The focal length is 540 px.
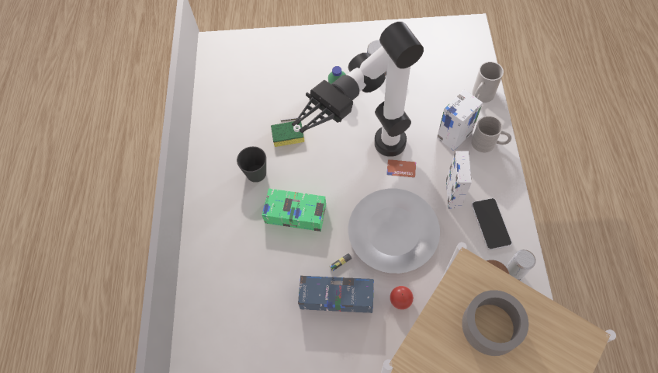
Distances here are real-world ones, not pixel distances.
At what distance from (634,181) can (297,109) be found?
5.826 ft

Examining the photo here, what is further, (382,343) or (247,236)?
(247,236)

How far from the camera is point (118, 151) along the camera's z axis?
2.782 m

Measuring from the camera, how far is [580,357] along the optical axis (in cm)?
91.9

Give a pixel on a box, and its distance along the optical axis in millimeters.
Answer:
(458, 120), 1530 millimeters

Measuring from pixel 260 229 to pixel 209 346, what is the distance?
0.351m

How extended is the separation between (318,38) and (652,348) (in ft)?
6.059

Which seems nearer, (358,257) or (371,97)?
(358,257)

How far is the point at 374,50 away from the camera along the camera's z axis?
1.716m

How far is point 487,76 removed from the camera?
173.2cm

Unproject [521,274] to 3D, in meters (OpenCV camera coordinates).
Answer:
(0.493, 0.226, 1.391)

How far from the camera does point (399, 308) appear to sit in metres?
1.424

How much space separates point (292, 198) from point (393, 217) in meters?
0.297

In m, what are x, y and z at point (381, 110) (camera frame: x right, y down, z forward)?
(0.149, -0.215, 1.542)

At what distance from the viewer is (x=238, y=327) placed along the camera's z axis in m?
1.449

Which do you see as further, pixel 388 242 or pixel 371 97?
pixel 371 97

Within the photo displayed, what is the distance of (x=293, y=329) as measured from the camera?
1440 millimetres

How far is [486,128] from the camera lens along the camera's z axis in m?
1.664

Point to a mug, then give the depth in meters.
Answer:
(488, 128), 1.661 meters
